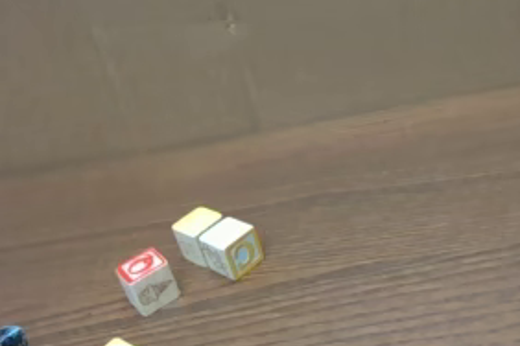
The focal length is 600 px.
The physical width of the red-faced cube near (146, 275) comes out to 0.03 metres.
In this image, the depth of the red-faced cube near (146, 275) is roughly 0.41 metres.
